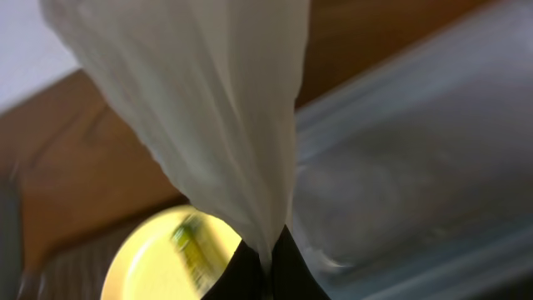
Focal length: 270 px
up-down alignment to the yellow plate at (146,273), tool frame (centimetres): down: 16.4
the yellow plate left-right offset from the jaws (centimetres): left: 12.3
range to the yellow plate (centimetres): 28.1
